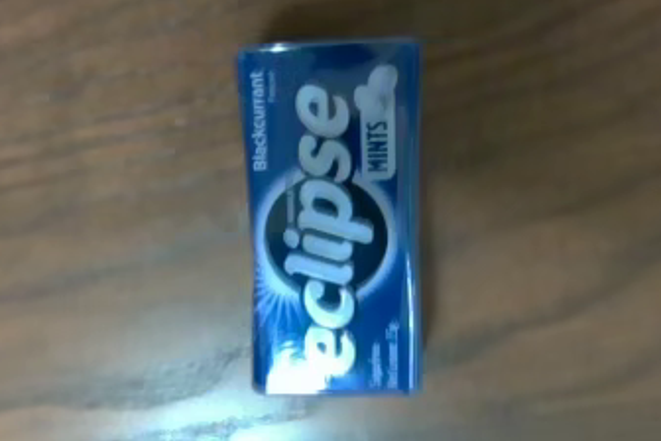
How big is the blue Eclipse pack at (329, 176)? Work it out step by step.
True span: about 7.5 cm
Endpoints: (329, 42), (329, 392)
Span in pixels = 392 - 42 = 350 px
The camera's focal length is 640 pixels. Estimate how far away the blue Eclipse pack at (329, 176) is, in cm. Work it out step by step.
Depth = focal length * true span / span in pixels = 640 * 7.5 / 350 = 13.7 cm
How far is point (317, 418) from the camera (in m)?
0.170
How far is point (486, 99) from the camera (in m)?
0.151
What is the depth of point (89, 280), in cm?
17.1
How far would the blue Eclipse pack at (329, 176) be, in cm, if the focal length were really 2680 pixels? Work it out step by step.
Depth = focal length * true span / span in pixels = 2680 * 7.5 / 350 = 57.4 cm
